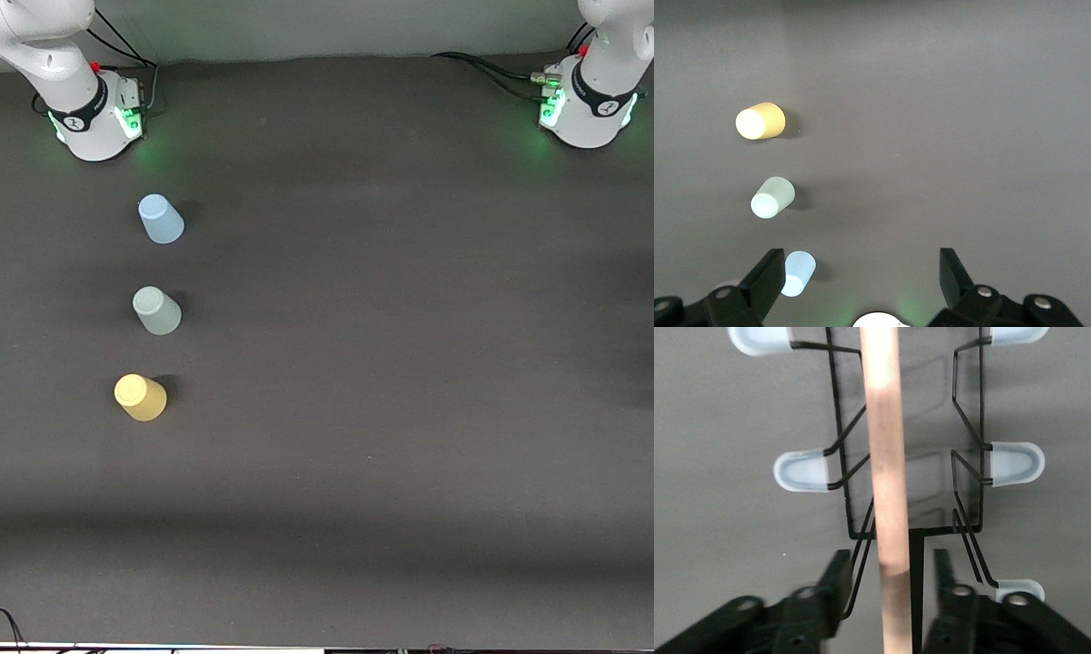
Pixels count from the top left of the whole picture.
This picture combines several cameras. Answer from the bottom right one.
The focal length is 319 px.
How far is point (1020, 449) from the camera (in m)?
0.14
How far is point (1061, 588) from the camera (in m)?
0.34
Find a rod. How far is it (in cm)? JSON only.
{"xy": [886, 425], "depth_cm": 11.8}
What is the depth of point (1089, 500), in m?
0.31
